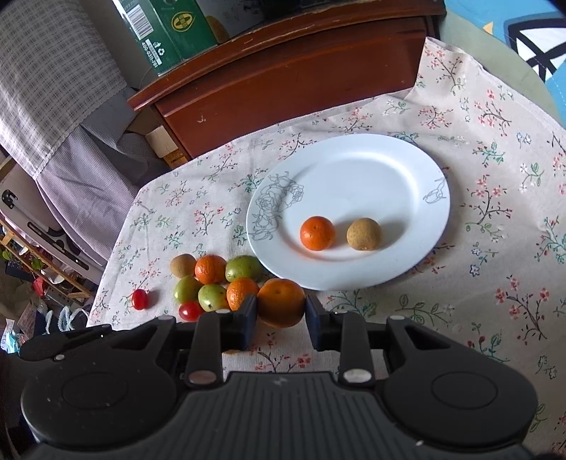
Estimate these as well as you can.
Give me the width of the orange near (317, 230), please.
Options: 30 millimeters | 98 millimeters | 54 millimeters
30 millimeters
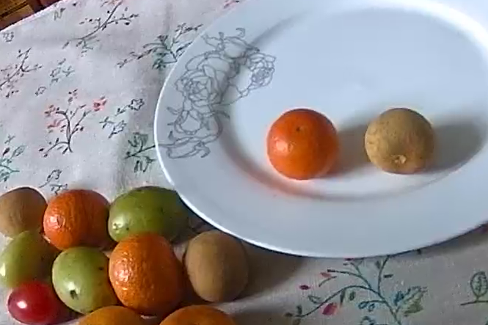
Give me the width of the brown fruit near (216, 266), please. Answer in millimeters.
24 millimeters
